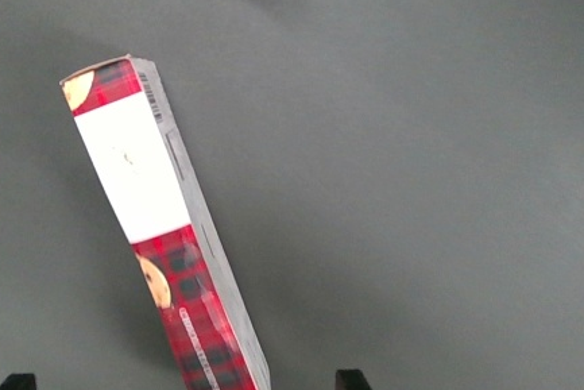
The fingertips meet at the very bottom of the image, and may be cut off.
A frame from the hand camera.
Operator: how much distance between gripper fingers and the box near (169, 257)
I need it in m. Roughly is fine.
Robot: It measures 0.11m.
